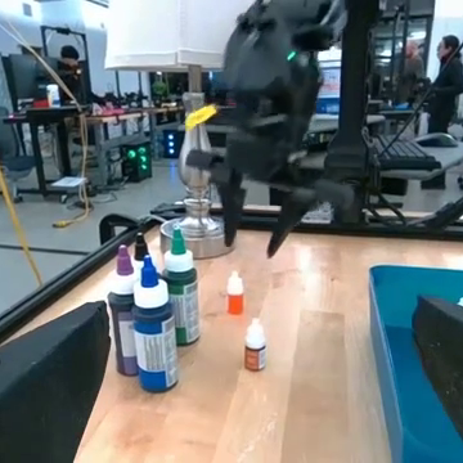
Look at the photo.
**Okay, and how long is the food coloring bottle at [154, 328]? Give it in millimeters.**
117

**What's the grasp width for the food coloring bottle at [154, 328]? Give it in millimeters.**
32

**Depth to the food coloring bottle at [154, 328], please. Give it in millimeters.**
337

